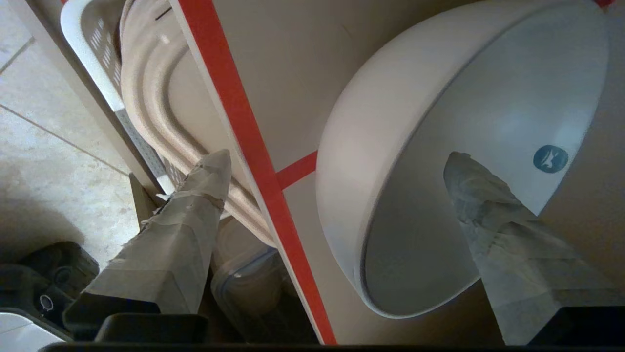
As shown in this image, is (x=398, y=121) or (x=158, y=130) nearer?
(x=398, y=121)

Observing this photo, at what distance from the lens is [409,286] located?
0.452 ft

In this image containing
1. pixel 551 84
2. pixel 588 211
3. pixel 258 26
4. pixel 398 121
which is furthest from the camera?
pixel 588 211

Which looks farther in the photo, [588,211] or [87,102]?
[87,102]

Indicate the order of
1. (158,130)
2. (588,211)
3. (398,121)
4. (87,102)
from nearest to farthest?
(398,121), (158,130), (588,211), (87,102)

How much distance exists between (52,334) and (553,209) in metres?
0.605

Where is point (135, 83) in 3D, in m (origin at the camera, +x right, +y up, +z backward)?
(-0.108, 0.059, -0.193)

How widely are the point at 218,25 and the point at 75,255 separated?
0.636 metres

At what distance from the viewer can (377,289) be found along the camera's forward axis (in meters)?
0.122

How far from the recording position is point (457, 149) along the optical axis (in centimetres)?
16.1

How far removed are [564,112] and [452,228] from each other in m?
0.069

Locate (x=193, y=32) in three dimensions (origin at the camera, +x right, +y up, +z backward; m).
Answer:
(-0.038, 0.047, -0.100)

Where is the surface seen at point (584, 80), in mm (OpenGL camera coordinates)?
(103, 37, -118)

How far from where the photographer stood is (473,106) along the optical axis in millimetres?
150

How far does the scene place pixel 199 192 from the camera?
116mm

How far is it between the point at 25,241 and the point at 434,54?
0.734 metres

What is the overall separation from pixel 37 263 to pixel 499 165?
0.696 meters

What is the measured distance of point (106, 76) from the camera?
275 mm

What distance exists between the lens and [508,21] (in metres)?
0.081

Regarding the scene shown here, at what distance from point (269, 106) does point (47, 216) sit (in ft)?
2.077

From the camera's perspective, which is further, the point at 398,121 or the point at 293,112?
the point at 293,112

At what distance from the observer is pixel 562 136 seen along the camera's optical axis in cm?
13.5

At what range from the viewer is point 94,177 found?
572mm
